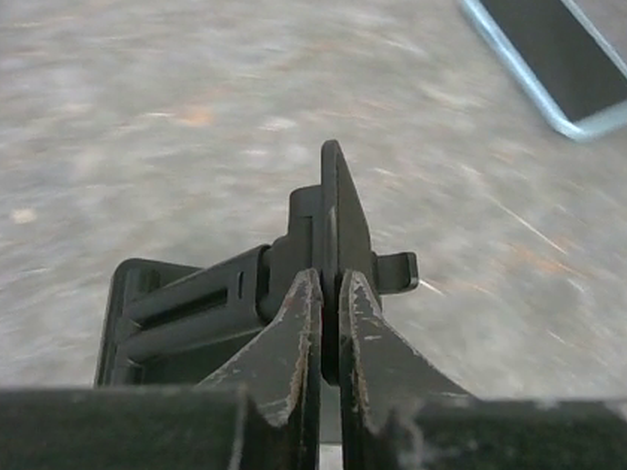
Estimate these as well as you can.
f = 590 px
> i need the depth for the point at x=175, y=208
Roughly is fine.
38 cm or so.
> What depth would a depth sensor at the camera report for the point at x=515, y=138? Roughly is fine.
About 41 cm from the camera.
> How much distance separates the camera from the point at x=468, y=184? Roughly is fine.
Somewhere near 39 cm.
